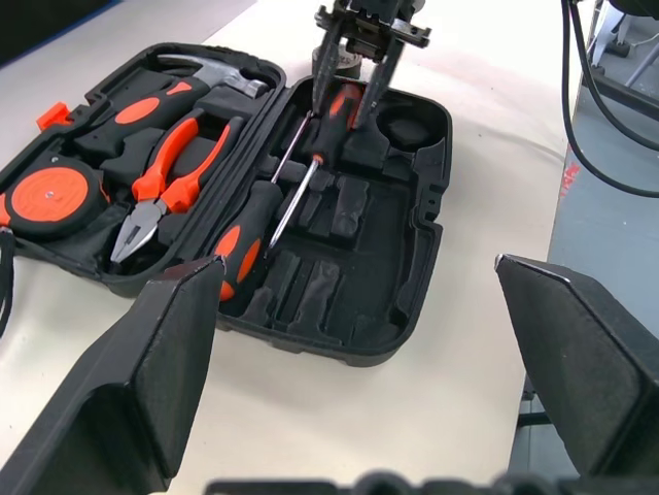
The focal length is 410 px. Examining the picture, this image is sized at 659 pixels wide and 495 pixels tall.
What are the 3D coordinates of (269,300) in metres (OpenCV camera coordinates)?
(-0.034, 0.029, 0.231)

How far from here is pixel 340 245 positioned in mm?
274

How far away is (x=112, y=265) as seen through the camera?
242mm

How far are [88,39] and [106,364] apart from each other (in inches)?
19.68

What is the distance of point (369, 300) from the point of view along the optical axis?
254 mm

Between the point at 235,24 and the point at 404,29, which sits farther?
the point at 235,24

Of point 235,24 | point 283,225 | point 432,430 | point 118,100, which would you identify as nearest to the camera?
point 432,430

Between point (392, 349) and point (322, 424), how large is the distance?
5.5cm

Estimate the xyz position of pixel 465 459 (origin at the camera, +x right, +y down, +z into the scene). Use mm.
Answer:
(72, 111, 213)

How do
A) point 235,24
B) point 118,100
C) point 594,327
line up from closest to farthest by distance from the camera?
1. point 594,327
2. point 118,100
3. point 235,24

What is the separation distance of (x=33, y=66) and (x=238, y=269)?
347 millimetres

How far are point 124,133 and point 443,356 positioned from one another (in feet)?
0.898

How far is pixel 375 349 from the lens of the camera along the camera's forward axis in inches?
8.49

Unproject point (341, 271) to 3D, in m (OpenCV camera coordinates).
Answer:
(0.008, 0.015, 0.265)

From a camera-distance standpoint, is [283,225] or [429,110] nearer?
[283,225]

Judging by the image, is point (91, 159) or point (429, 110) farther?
point (429, 110)

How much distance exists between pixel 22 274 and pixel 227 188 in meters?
0.143

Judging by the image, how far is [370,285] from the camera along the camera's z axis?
261 mm

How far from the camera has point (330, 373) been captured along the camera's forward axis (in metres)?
0.235

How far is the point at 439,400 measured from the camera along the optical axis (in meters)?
0.230

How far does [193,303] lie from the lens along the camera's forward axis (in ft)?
0.263

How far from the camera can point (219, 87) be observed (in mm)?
349

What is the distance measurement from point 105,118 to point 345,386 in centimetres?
27.0
